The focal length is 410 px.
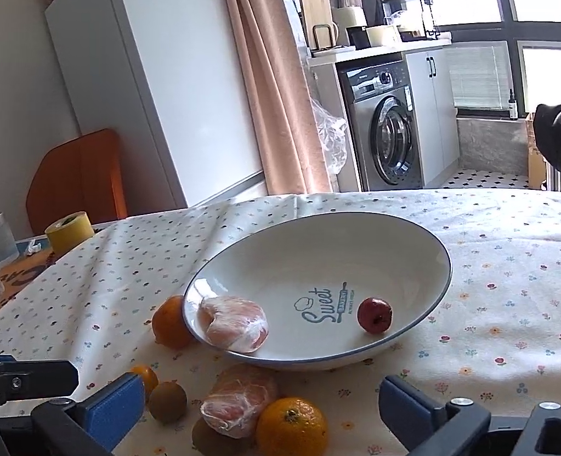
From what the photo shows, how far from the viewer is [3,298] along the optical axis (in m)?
0.522

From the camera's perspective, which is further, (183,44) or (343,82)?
(343,82)

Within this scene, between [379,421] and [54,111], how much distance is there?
1512 mm

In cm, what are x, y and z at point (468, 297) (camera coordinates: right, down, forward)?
(14.8, 5.0, 29.3)

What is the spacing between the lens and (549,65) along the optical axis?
2064 mm

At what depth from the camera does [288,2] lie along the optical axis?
1.265 metres

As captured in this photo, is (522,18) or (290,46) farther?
(522,18)

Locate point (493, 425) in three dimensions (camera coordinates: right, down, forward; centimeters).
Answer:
(4.9, 4.3, 7.6)

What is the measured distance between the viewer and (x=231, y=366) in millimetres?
261

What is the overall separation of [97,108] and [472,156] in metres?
2.380

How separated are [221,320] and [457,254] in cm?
22.6

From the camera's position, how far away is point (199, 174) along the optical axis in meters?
1.180

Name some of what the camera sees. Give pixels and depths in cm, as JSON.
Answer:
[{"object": "peeled citrus", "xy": [239, 403], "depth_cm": 20.5}, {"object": "worktop", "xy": [522, 303], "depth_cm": 26.6}, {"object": "white bowl", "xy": [412, 247], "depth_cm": 32.6}, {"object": "mandarin", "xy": [293, 432], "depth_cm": 18.4}]

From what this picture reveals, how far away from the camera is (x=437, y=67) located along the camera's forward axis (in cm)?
230.4

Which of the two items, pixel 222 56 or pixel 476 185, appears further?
pixel 476 185

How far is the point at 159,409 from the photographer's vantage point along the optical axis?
0.237m

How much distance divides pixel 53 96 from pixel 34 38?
25.3 centimetres

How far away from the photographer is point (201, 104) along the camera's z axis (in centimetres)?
115.7
